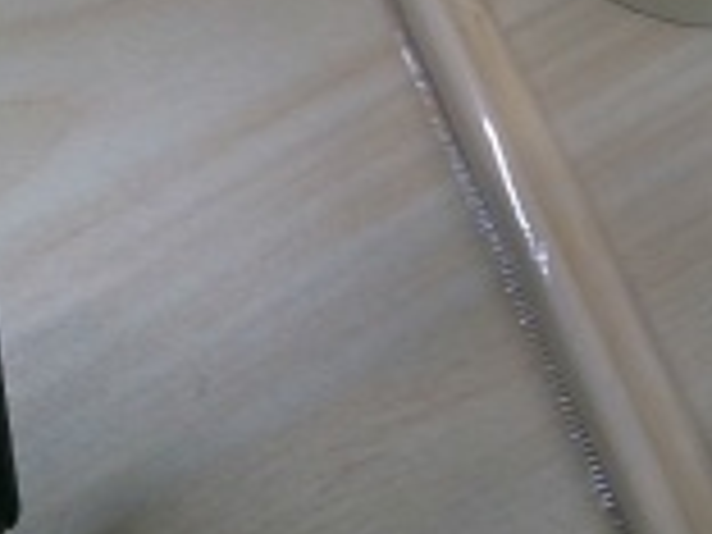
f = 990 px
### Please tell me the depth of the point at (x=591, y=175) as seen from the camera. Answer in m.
0.125 meters

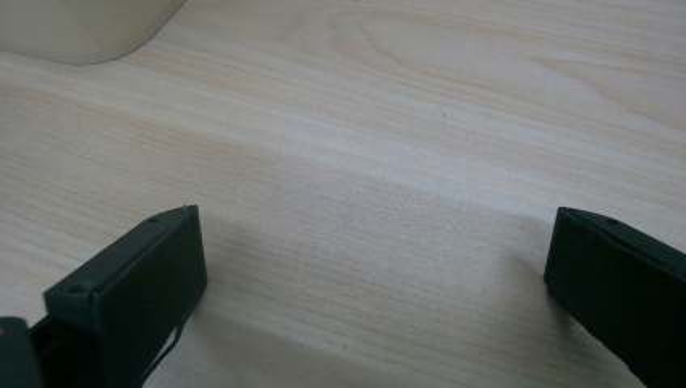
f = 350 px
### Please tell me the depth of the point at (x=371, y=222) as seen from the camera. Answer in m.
0.132 meters

